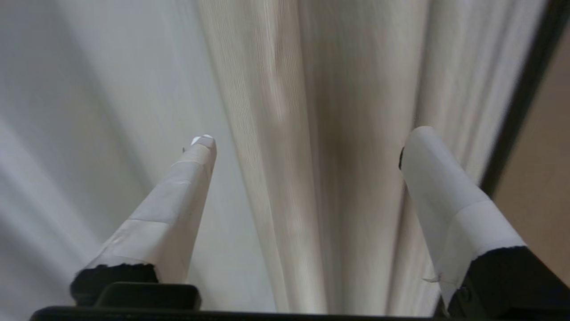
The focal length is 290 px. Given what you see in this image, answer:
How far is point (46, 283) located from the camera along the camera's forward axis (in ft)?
1.335

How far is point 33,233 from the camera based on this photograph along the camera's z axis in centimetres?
36.1

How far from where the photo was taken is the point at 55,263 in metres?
0.397

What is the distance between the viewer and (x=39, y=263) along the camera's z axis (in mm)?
387

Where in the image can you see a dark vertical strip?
(530, 89)

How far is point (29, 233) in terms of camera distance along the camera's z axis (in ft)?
1.180

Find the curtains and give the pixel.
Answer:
[267,80]

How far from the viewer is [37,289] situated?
40.1cm
